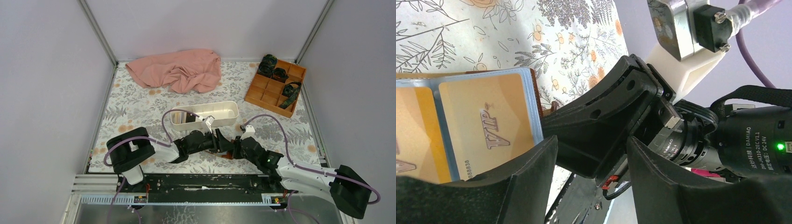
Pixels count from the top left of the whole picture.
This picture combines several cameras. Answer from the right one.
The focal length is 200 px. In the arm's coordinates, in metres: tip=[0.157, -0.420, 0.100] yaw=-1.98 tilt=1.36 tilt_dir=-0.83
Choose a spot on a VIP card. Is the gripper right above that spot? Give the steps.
VIP card: at (485, 123)
Spot straight below the gripper: (570, 140)
Gap right in the image ≈ -0.044 m
Gap up in the image ≈ 0.010 m
Image right, in the arm's axes = (cos(yaw), sin(yaw)) = (cos(-1.98), sin(-1.98)) = (-0.398, -0.917)
Image up, in the arm's axes = (-sin(yaw), cos(yaw)) = (0.917, -0.398)
Move = gap right * image right + gap up * image up = -0.044 * (-0.398, -0.917) + 0.010 * (0.917, -0.398) = (0.027, 0.036) m
Goal = tip + move = (0.157, -0.420) + (0.027, 0.036) = (0.184, -0.384) m
Length of the move = sqrt(0.027^2 + 0.036^2) = 0.045 m
Lined up (within 0.02 m)? 0.045 >= 0.02, so no
